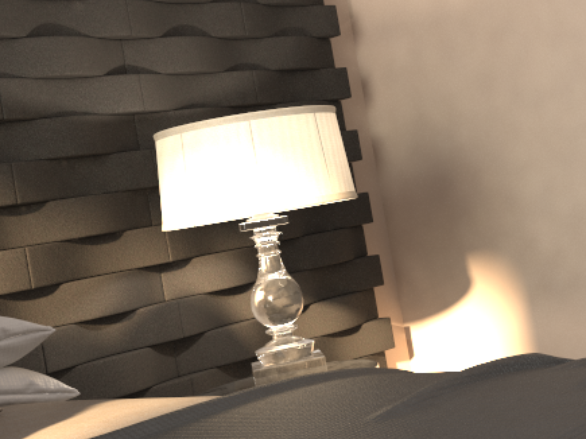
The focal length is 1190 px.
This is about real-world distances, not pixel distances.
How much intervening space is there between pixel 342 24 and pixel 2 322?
1.89m

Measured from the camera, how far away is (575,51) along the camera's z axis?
3.31m

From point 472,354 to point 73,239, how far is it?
1354mm

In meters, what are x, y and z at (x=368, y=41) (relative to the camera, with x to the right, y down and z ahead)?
(0.24, -0.58, 3.88)

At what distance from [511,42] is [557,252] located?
643 mm

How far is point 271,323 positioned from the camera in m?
2.87

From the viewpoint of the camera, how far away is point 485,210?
3.62 m

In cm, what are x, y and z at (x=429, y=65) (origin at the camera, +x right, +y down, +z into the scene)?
(42, -49, 371)

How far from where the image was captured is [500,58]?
351cm

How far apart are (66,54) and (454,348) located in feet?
5.02

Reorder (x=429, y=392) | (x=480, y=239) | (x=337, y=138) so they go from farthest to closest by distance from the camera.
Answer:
(x=480, y=239)
(x=337, y=138)
(x=429, y=392)

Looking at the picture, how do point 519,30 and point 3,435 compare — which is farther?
point 519,30

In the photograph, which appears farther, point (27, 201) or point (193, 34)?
point (193, 34)

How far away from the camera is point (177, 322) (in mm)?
3177

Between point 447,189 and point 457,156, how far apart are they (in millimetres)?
112

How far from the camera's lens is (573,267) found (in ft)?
11.2

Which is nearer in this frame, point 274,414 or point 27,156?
point 274,414

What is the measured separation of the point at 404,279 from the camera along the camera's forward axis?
3.90 m

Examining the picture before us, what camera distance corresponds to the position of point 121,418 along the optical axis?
175 centimetres

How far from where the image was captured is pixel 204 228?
3.32 meters

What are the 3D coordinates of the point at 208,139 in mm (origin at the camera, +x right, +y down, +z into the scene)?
(-184, -180, 2713)

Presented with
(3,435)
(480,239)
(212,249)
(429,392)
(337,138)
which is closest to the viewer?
(429,392)

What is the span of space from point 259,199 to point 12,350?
623 millimetres
